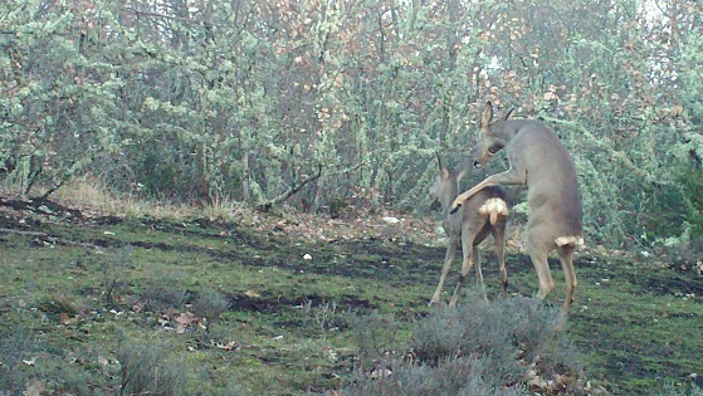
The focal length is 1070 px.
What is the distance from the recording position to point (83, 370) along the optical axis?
6.50m

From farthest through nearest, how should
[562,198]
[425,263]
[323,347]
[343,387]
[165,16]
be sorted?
[165,16] > [425,263] > [562,198] > [323,347] > [343,387]

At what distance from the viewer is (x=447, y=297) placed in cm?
1055

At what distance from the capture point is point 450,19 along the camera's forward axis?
65.6 ft

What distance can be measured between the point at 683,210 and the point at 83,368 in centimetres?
1166

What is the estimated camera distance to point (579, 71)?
19.1 meters

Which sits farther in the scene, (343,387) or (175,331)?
(175,331)

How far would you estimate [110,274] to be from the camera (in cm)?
996

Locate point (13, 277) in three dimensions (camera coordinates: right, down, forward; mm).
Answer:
(-2945, 689, 9453)

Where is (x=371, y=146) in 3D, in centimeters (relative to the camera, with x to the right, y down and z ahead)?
(35, -90, 1869)

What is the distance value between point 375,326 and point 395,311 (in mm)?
2100

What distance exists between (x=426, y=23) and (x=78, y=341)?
1232cm

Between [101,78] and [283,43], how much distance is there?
9.72ft

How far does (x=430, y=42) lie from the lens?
19.0 m

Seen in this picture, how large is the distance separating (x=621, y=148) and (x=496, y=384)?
1335 cm

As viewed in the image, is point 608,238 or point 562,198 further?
point 608,238

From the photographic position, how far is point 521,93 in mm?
18331

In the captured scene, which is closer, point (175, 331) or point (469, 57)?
point (175, 331)

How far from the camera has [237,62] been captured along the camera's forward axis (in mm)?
17044

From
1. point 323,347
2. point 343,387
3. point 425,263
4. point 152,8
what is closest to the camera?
point 343,387

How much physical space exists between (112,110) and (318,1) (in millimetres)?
3803

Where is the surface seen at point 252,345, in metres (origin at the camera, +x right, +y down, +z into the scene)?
(-0.72, 1.07, 7.83)

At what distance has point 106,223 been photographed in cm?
1376
